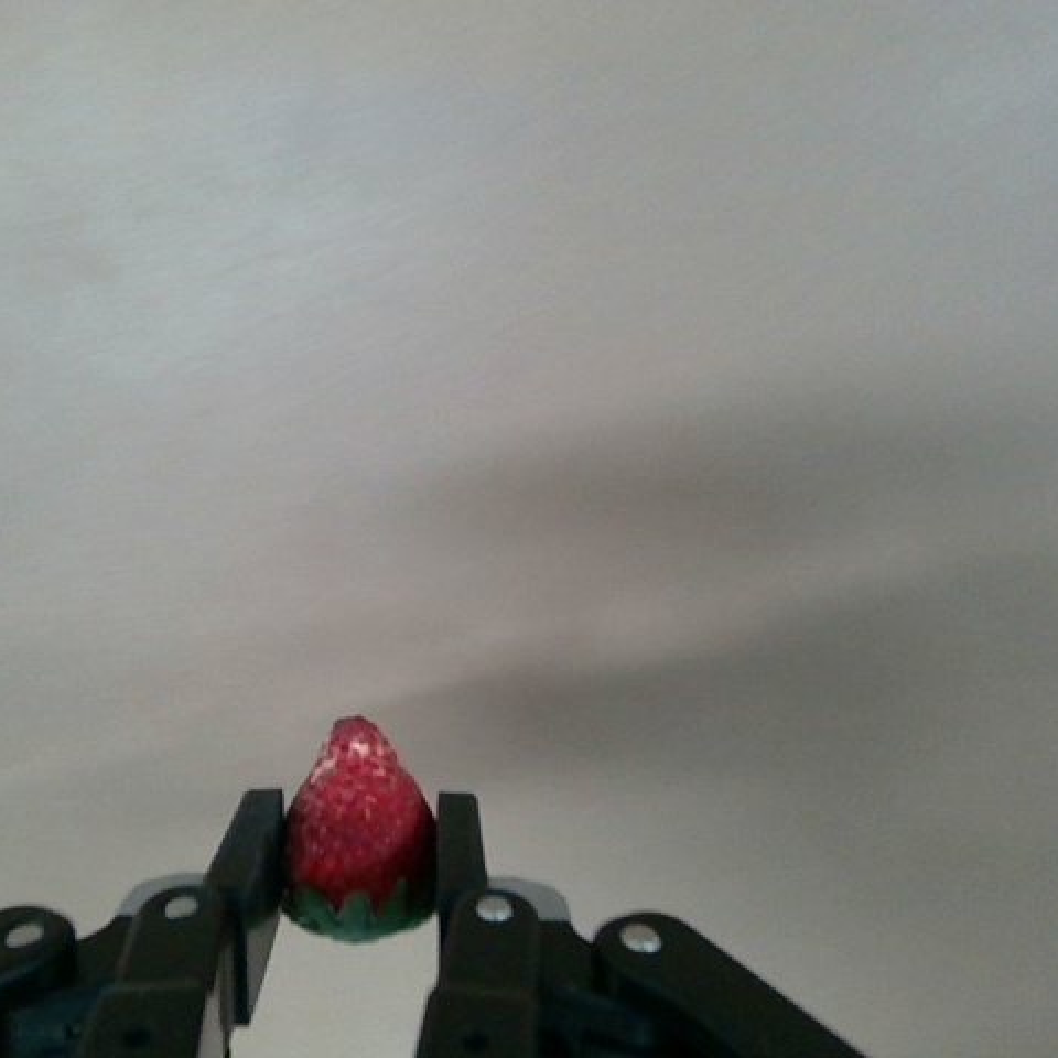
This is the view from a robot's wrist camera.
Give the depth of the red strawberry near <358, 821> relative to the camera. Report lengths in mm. It's 144 millimeters away.
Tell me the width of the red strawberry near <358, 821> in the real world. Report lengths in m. Best guess: 0.025 meters.
